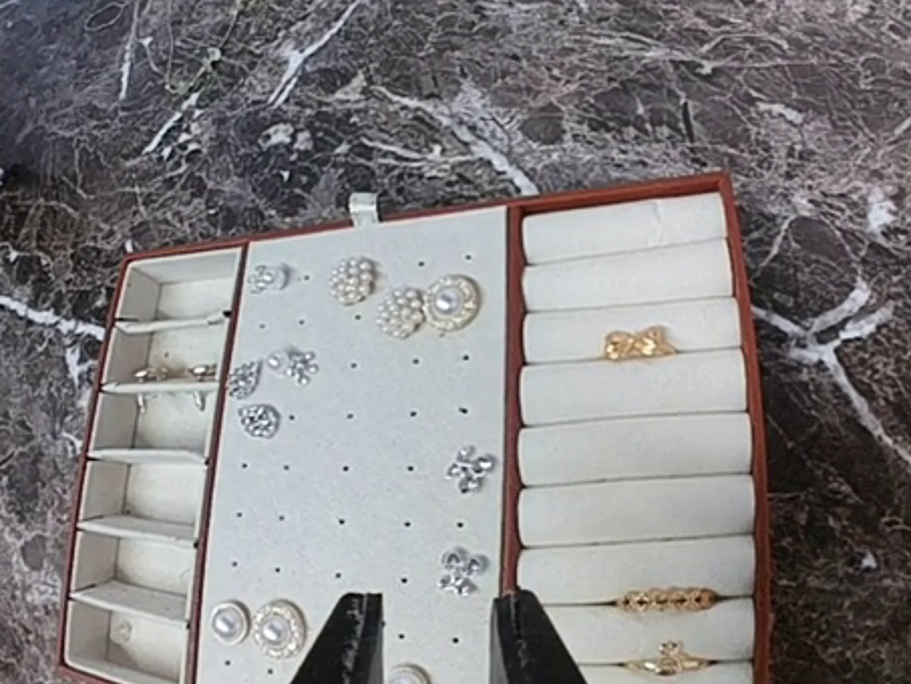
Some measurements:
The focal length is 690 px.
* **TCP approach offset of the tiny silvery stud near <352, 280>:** 113 millimetres
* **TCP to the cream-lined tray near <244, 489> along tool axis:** 78 millimetres
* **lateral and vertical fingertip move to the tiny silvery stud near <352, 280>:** left: 24 millimetres, then up: 0 millimetres
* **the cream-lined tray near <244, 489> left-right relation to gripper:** left
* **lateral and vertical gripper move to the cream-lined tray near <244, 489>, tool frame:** left: 55 millimetres, then down: 49 millimetres
